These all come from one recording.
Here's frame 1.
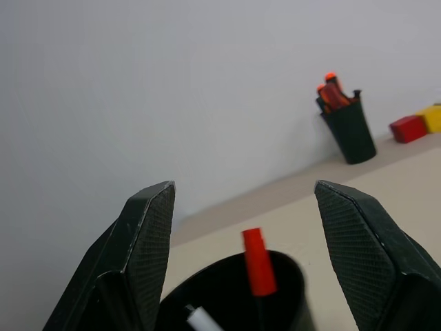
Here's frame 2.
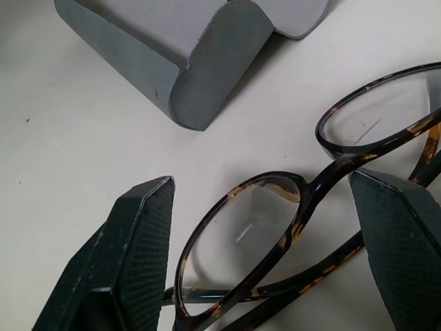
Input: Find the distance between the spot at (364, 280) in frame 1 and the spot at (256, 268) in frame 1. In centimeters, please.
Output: 9.3
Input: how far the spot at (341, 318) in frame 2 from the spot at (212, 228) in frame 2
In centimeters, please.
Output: 5.4
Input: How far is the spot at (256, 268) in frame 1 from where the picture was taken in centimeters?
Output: 15.6
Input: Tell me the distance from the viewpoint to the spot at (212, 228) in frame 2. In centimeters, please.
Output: 12.8
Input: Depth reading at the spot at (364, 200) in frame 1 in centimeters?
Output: 7.6
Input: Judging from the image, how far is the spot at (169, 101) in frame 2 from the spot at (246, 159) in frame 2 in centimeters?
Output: 3.9
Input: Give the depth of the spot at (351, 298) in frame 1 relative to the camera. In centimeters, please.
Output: 7.8
